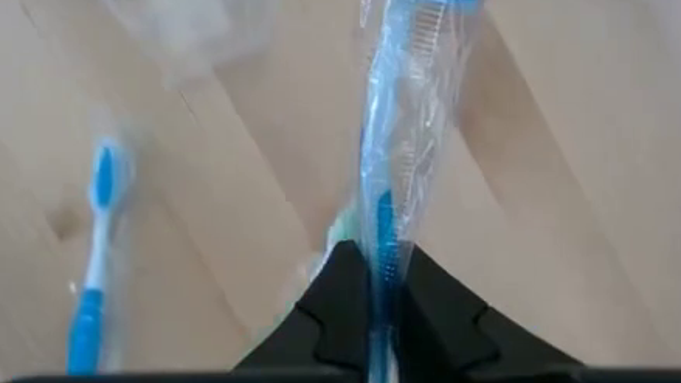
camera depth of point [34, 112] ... 21.4 cm
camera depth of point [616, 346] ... 27.8 cm
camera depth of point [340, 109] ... 24.6 cm
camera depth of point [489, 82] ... 26.5 cm
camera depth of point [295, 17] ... 24.2 cm
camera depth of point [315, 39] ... 24.4 cm
